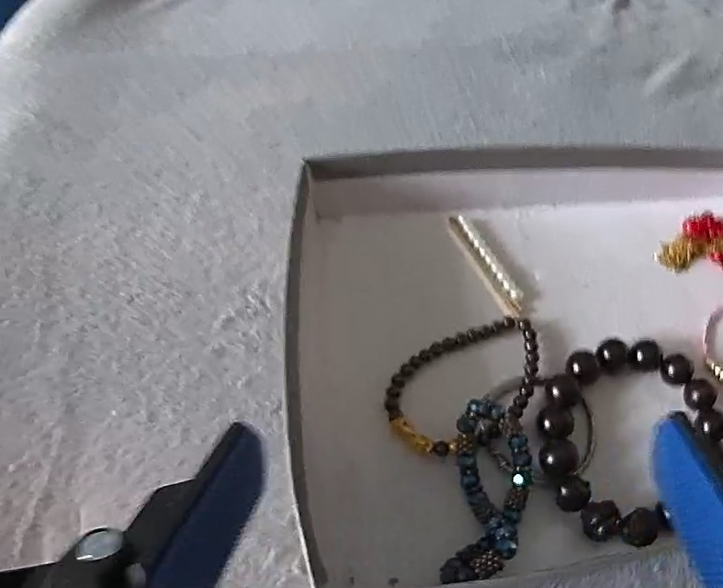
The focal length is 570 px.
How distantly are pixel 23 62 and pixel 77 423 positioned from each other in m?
0.352

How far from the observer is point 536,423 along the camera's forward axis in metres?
0.194

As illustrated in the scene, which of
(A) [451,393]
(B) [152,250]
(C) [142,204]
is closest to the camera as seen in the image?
(A) [451,393]

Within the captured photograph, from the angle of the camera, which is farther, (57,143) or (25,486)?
(57,143)

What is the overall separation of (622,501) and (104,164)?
0.319 meters

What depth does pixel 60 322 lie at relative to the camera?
235 millimetres

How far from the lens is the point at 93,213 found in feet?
0.925

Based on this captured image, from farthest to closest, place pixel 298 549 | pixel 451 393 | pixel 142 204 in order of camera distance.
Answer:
pixel 142 204 > pixel 451 393 > pixel 298 549

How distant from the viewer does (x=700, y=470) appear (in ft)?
0.267

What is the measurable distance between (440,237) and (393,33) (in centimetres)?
24.3

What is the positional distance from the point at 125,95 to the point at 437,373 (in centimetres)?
30.1

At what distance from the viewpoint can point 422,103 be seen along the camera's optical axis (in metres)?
0.355

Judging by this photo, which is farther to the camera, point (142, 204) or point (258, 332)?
point (142, 204)

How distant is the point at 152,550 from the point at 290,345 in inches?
4.75

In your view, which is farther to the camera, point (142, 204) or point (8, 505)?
point (142, 204)

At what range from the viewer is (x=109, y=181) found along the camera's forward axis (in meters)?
0.300

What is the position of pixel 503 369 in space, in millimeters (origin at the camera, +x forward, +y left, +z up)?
(218, -56, -30)

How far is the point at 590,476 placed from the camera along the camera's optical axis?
0.186m

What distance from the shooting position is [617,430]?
197 millimetres

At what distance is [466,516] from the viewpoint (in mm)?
180

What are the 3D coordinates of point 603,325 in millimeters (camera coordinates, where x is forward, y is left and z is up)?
(230, -104, -14)

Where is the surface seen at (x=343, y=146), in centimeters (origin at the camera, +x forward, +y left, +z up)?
(32.4, 1.2, 8.6)

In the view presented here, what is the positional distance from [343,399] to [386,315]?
0.044m
